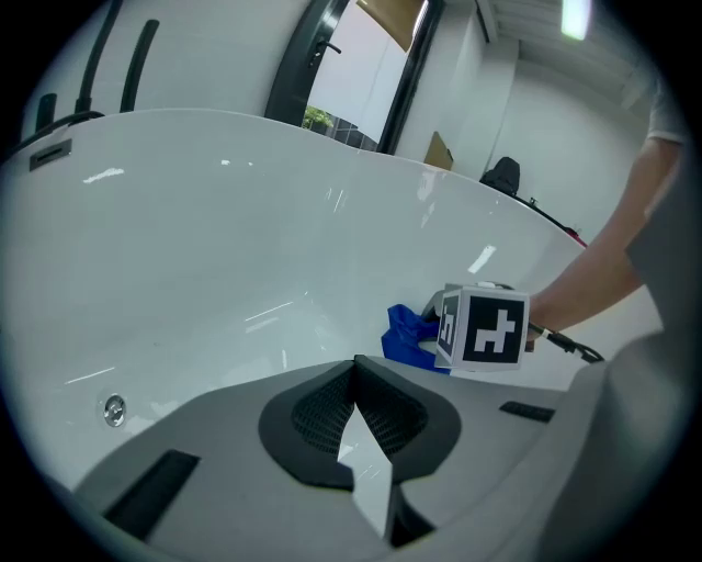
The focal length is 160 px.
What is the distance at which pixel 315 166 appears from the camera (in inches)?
12.95

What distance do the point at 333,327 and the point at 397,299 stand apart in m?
0.178

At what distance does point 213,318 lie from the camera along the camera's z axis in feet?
0.997

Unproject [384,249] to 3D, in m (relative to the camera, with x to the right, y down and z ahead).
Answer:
(0.072, -0.070, 0.359)

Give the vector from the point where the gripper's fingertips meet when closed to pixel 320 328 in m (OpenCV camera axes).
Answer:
(-0.086, 0.067, 0.297)

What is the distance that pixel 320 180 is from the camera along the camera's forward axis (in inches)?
13.97

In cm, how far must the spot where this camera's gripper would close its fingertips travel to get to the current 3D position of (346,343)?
30.8

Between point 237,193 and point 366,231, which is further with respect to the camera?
point 366,231

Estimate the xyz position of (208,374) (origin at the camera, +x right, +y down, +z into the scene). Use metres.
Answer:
(-0.284, 0.186, 0.243)

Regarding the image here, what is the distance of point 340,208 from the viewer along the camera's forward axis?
0.403 metres

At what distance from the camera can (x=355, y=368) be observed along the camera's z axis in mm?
97

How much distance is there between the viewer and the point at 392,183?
332 millimetres

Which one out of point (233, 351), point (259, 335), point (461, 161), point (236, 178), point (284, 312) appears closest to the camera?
point (236, 178)

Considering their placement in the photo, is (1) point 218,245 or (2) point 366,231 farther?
(2) point 366,231

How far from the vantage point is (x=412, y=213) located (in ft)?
1.038

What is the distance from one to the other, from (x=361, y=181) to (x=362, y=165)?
46 mm

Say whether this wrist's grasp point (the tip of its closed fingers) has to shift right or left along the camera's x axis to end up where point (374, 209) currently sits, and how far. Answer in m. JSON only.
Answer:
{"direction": "right", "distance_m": 0.044}

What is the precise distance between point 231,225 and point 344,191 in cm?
27.4

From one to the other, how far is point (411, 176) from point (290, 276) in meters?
0.369

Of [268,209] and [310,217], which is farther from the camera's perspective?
[310,217]

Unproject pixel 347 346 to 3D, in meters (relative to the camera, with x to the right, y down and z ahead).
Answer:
(-0.012, 0.161, 0.396)

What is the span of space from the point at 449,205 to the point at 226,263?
0.454 m

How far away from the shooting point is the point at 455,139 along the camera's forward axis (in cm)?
104.6

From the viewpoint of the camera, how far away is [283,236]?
357 mm

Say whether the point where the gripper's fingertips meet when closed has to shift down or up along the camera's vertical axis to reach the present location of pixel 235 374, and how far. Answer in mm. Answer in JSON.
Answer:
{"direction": "down", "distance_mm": 134}

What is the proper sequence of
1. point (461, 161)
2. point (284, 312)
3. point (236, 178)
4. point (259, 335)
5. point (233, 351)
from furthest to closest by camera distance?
point (461, 161), point (284, 312), point (259, 335), point (233, 351), point (236, 178)

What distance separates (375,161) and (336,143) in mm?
107
